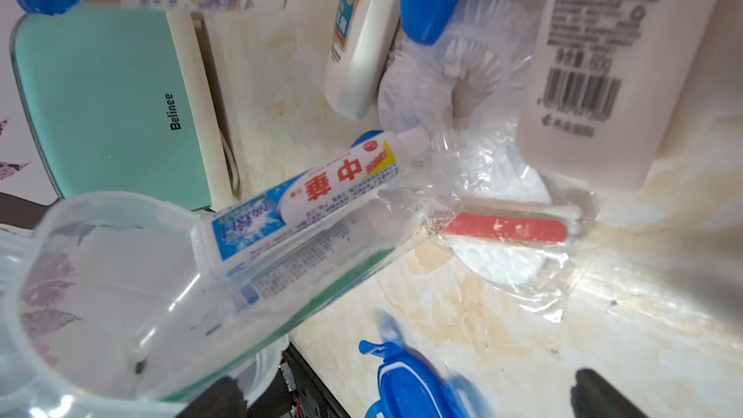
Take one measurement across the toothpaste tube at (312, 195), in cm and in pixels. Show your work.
Actual span ~ 1.7 cm
Edges: (300, 174), (325, 218)
Span in pixels = sqrt((325 - 300)**2 + (218 - 174)**2) = 51 px
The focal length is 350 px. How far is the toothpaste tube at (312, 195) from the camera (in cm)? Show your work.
Depth = focal length * actual span / span in pixels = 350 * 1.7 / 51 = 11.7 cm
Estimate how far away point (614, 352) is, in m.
0.127
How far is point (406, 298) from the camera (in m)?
0.228
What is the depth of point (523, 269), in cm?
14.3
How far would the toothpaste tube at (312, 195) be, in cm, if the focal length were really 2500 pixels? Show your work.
Depth = focal length * actual span / span in pixels = 2500 * 1.7 / 51 = 83.3 cm
